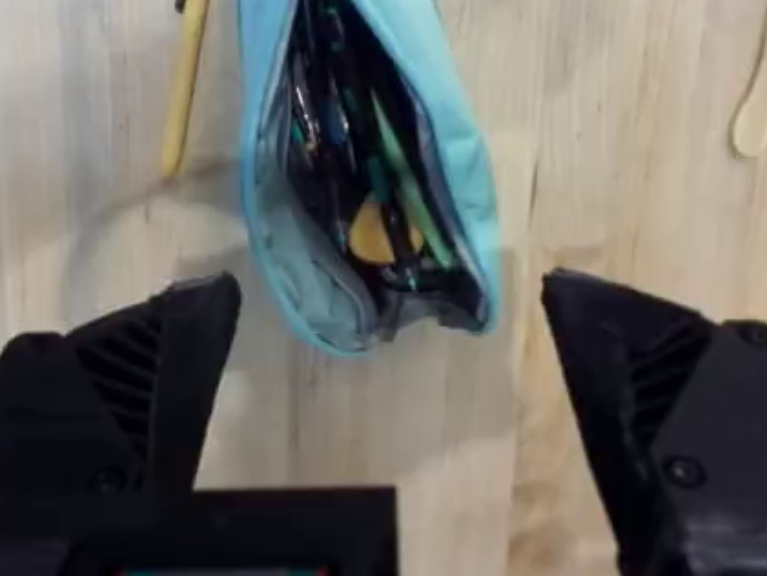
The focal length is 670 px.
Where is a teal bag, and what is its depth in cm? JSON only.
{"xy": [348, 314], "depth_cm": 31.3}
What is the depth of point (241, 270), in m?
0.362
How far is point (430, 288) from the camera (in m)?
0.351
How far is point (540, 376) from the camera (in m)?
0.398
